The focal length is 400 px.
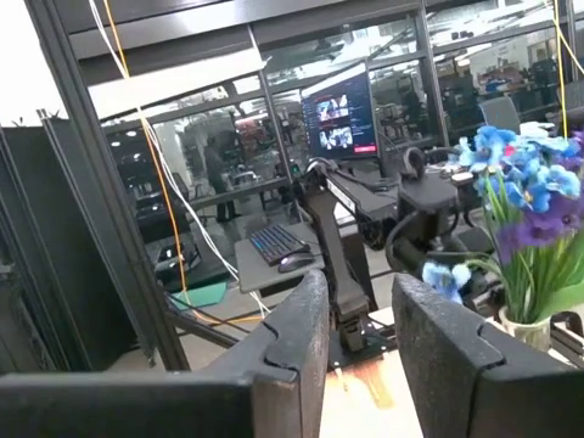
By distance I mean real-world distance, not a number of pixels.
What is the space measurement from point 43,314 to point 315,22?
312.6 centimetres

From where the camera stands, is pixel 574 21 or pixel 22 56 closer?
pixel 22 56

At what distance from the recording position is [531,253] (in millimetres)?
330

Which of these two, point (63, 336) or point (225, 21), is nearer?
point (63, 336)

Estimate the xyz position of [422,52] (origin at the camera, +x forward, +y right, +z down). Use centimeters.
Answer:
(363.5, 124.7, -158.2)

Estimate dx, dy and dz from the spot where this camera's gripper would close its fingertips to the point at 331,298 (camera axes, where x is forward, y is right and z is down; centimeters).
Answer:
(71.8, 6.4, 14.9)

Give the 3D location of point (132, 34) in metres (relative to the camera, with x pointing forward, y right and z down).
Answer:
(3.382, -1.320, -1.532)

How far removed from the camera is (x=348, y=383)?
0.797m

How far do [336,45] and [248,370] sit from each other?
12.930 feet

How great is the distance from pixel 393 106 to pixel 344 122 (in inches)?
99.13

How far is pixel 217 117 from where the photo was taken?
3.674 metres

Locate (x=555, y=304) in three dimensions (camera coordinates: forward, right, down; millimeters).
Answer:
(340, 243, 79)

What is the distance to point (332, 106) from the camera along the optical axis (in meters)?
1.500

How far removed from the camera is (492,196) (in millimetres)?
321

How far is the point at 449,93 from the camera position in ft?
12.191

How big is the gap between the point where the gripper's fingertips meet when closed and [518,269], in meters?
0.303

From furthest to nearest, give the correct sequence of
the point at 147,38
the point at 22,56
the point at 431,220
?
the point at 147,38 > the point at 22,56 > the point at 431,220

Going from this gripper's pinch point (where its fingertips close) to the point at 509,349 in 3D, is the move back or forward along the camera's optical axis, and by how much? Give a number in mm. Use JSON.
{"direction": "back", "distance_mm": 47}

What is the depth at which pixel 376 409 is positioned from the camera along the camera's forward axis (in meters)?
0.708

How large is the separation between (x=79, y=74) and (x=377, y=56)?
3435mm

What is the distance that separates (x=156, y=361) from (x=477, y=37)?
4.030 meters

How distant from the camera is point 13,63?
8.414 feet

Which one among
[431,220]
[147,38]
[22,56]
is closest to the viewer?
[431,220]

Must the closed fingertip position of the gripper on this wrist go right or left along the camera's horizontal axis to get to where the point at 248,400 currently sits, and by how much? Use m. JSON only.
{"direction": "left", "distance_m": 0.025}

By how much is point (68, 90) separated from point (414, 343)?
0.758 meters

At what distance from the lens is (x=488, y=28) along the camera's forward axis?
145.53 inches

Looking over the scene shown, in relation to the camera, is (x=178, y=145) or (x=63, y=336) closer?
(x=63, y=336)
